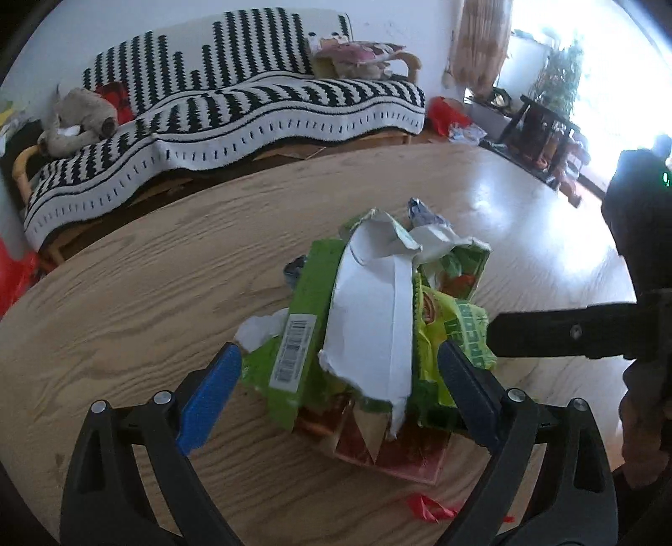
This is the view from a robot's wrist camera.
**Where in the image do you see a black-and-white striped blanket, and how far from the camera (in millimetres)? If something is missing from the image, reply "null".**
(252,105), 643 mm

**what is distance of the spot at (381,404) to the camera**
97 mm

**Estimate the distance between the camera and the spot at (524,413).**
54 mm

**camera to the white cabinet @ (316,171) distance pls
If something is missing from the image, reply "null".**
null

**I want to know how far the spot at (348,179) is from the round wooden table @ (126,294). If something is missing from the image, reply "null".**
305 mm

